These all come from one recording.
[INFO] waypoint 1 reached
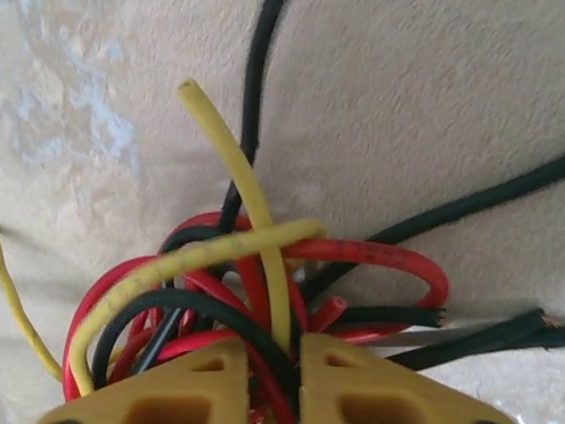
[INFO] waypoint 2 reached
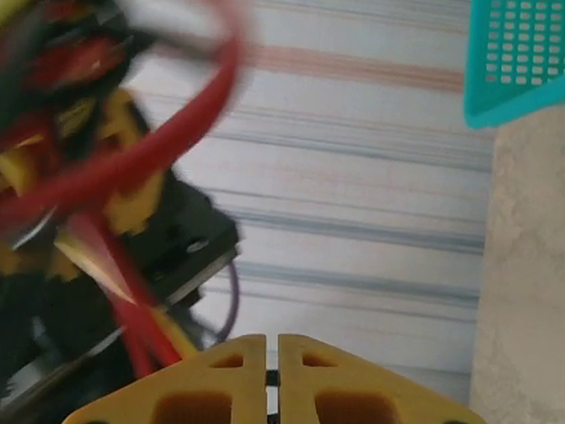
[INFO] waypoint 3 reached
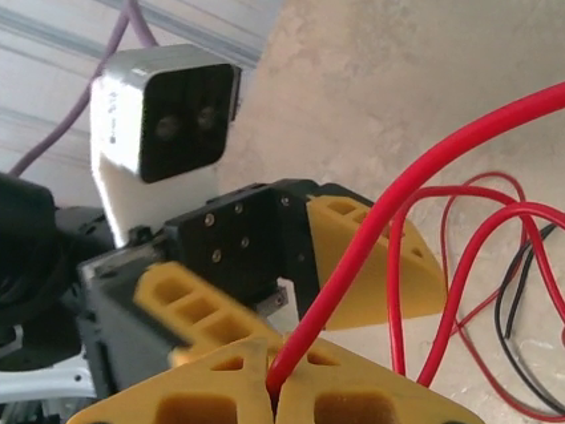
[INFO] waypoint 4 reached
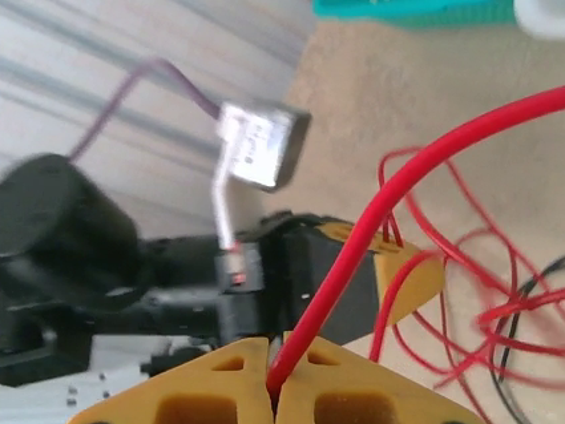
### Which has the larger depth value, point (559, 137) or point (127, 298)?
point (559, 137)

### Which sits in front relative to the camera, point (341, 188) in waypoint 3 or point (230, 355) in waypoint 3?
point (230, 355) in waypoint 3

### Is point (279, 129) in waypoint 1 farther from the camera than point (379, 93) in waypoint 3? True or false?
false

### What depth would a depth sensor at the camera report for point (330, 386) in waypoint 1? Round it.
approx. 0.07 m

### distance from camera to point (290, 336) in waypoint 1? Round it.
approx. 0.09 m

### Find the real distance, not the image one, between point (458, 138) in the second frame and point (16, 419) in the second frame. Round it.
approx. 0.69 m

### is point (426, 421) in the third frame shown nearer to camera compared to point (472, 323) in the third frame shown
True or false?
true

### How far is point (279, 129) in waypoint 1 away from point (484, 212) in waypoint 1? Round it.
approx. 0.04 m

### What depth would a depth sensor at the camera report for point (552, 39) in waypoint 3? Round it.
approx. 0.37 m

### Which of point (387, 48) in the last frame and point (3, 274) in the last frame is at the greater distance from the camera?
point (387, 48) in the last frame

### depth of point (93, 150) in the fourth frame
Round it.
approx. 0.73 m

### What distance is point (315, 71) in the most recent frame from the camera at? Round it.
approx. 0.71 m

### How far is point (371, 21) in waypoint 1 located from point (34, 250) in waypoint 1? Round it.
approx. 0.11 m

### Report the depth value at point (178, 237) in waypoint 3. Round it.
approx. 0.19 m

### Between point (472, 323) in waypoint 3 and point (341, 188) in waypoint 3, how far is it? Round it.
approx. 0.21 m

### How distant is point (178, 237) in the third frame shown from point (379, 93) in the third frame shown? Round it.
approx. 0.36 m

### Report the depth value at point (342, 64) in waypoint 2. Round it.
approx. 0.73 m

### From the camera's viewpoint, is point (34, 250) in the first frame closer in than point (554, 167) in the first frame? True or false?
false

